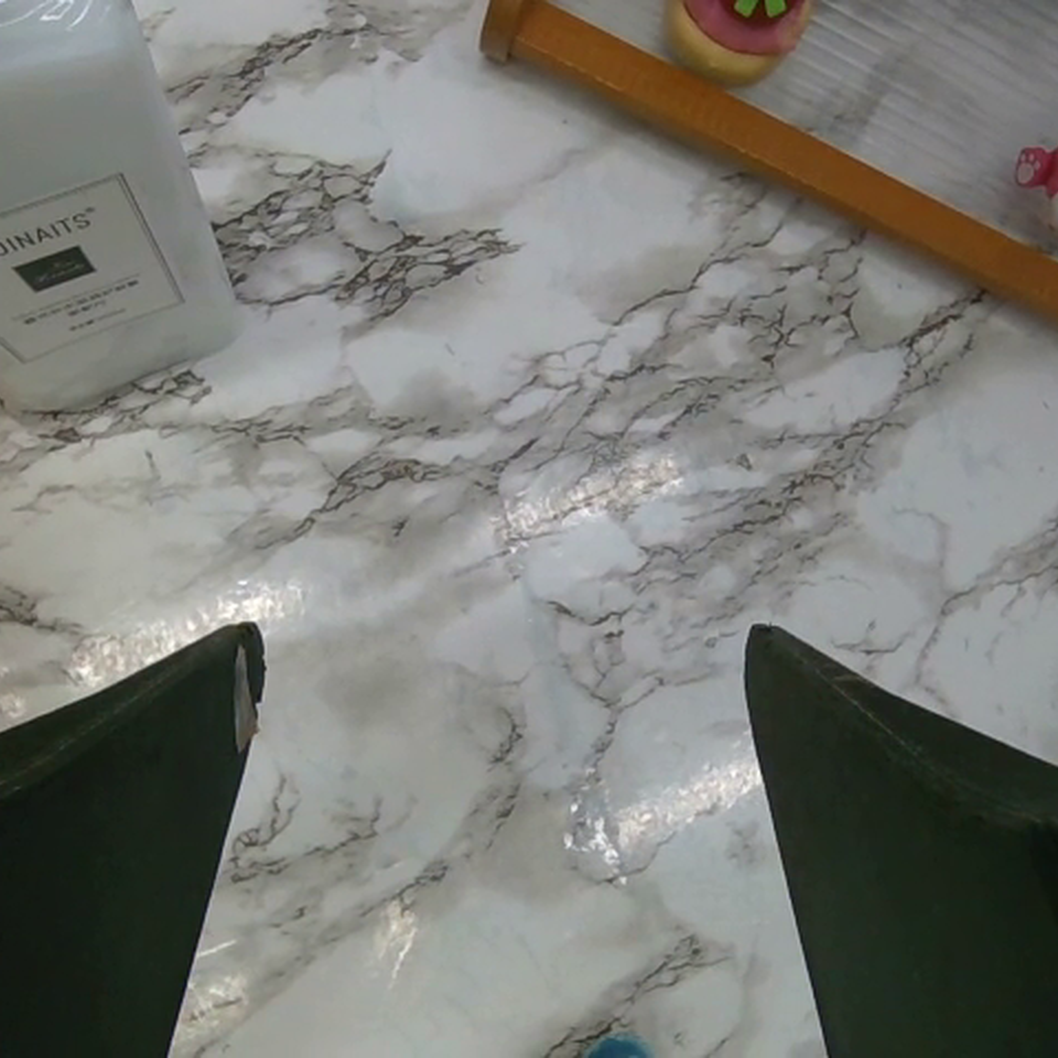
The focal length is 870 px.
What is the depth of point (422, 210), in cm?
31.8
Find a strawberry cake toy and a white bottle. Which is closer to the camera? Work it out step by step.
Strawberry cake toy: at (730, 42), depth ≈ 30.8 cm
White bottle: at (14, 203), depth ≈ 17.3 cm
Comparison: 17.3 < 30.8
Closer to the camera: white bottle
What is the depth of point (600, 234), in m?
0.331
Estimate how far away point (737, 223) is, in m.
0.343
